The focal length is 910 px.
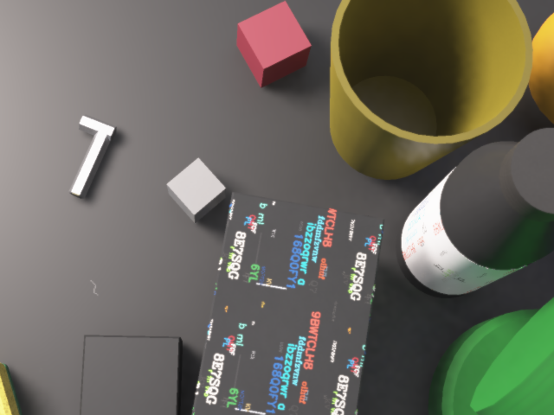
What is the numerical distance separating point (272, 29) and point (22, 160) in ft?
0.459

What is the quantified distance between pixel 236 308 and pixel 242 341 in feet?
0.044

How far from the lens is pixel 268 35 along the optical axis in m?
0.445

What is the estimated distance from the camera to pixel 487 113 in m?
0.388

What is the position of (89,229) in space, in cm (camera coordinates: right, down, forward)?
(-9.2, 1.1, 44.5)

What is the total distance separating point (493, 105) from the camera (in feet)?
1.267

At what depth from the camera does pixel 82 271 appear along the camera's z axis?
44.1 cm

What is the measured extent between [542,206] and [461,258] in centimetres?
6.6

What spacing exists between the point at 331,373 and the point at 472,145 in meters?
0.163

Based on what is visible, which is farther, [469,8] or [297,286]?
[469,8]

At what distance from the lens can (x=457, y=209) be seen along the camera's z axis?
345 mm

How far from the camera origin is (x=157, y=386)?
0.401 meters

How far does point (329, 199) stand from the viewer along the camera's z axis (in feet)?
1.499

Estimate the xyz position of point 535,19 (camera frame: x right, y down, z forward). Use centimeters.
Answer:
(13.7, -10.0, 48.6)

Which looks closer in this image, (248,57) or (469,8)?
(469,8)

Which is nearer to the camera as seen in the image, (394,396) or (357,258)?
(357,258)

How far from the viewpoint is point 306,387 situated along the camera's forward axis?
0.361 metres
